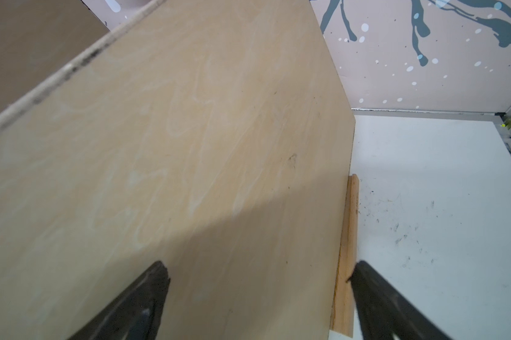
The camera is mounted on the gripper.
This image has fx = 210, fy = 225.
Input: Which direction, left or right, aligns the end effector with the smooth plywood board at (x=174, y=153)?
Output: left
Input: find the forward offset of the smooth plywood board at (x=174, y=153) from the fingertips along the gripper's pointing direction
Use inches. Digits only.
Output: 1.3
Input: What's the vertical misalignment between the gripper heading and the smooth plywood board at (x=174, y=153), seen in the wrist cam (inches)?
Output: up 1.6
